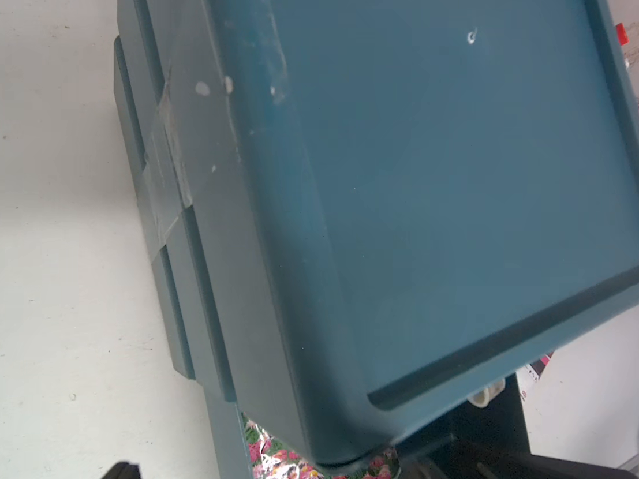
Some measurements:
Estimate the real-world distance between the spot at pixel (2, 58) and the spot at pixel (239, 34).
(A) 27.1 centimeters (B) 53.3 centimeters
A
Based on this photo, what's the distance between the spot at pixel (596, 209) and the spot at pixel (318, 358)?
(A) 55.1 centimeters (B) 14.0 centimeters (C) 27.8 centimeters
B
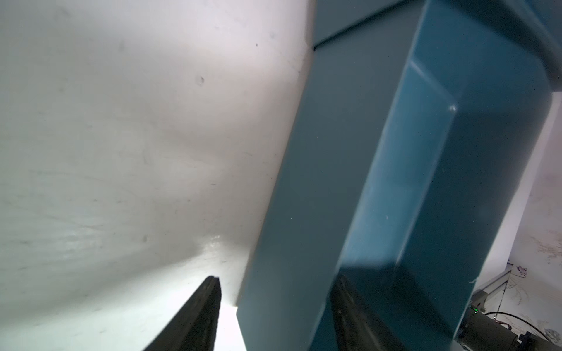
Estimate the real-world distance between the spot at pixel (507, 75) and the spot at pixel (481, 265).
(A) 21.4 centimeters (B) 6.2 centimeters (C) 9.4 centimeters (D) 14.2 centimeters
D
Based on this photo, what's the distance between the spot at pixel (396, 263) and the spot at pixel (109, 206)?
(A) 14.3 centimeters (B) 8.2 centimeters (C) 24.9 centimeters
C
